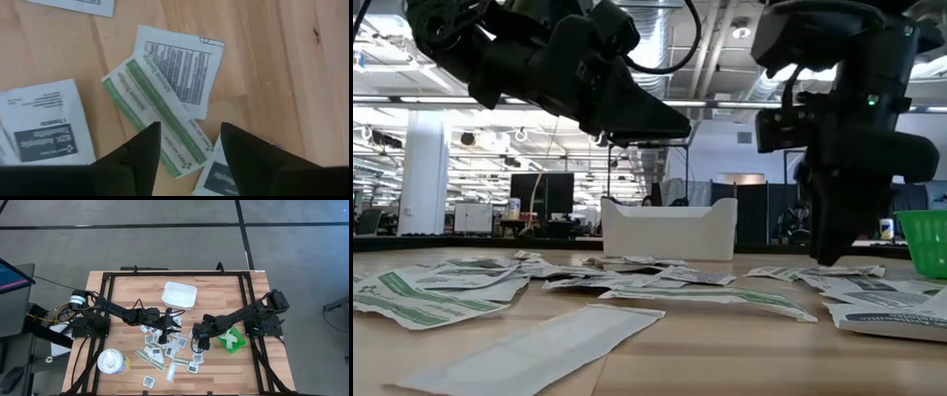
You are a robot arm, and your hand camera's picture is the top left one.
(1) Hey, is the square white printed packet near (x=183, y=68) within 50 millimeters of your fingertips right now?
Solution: Yes.
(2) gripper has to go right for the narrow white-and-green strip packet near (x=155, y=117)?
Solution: No.
